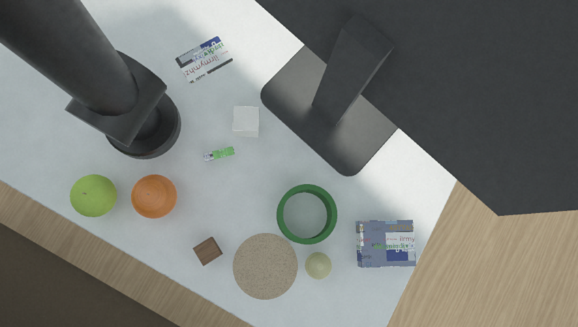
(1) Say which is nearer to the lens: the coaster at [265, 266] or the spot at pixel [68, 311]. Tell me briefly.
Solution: The coaster at [265, 266] is closer.
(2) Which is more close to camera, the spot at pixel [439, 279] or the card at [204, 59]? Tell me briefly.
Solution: The closer one is the card at [204, 59].
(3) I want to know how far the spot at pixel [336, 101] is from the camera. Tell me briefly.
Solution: About 61.8cm from the camera.
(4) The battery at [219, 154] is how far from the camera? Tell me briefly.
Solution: I'd say 68.1cm.
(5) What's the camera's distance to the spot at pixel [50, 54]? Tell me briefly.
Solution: 32.9cm, roughly.
